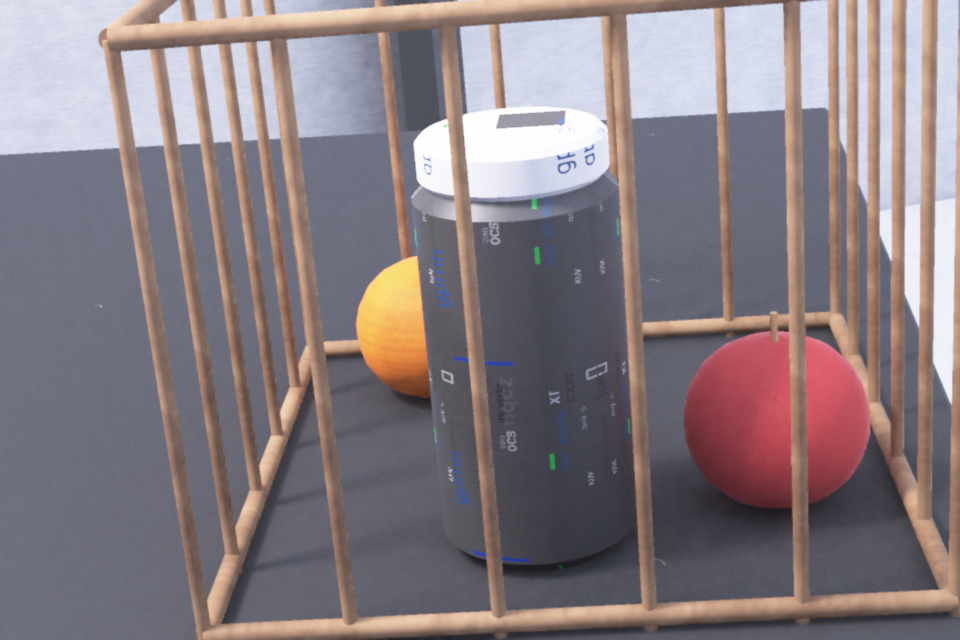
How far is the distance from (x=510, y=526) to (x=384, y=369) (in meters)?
0.152

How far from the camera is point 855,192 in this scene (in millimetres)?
664

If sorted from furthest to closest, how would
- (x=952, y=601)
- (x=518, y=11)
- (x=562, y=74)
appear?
(x=562, y=74) > (x=952, y=601) > (x=518, y=11)

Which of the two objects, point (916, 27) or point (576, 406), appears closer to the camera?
point (576, 406)

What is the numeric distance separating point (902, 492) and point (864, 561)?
40mm

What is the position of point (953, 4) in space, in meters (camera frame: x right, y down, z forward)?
(1.064, -0.709, 3.795)

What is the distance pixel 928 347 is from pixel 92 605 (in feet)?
0.935

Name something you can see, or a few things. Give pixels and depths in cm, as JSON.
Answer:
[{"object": "jar", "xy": [530, 335], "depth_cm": 52.2}]

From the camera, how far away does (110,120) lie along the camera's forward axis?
335.7 centimetres

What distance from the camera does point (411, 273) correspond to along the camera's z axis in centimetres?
68.2

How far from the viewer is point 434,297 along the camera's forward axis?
534mm

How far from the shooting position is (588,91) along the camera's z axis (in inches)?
142.46

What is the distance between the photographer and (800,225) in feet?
1.541

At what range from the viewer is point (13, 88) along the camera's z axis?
3285mm

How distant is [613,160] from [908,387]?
154 mm

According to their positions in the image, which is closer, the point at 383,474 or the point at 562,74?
the point at 383,474

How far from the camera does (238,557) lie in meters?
0.570

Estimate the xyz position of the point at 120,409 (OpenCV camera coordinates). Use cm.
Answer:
(-15.3, 3.8, 71.8)
